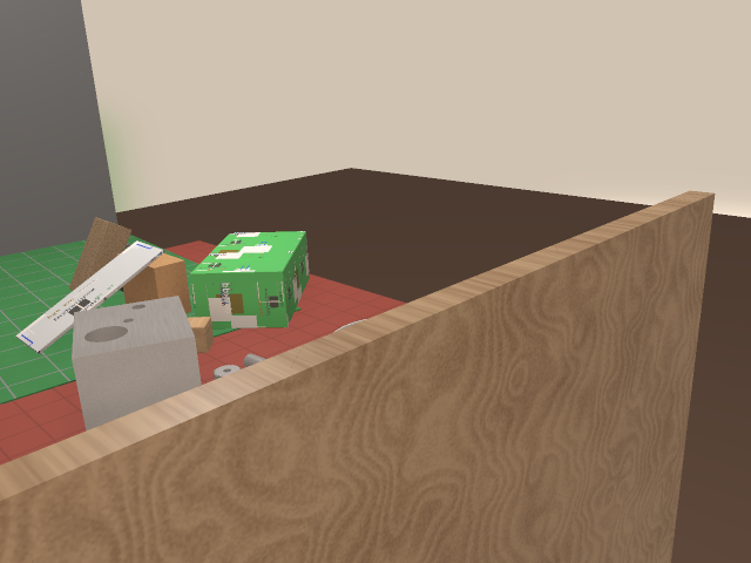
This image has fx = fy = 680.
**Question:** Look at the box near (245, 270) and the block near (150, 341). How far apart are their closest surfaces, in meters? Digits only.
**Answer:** 0.074

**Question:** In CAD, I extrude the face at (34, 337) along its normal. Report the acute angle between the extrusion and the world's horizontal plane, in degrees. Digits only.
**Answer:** 64

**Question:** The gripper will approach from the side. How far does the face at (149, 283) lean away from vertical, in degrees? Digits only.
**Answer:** 0

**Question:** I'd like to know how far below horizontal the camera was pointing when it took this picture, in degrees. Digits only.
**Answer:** 19

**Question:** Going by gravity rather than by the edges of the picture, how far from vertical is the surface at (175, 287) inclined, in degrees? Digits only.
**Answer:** 0

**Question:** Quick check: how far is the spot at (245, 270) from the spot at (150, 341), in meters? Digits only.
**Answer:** 0.197

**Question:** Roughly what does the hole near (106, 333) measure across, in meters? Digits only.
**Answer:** 0.035

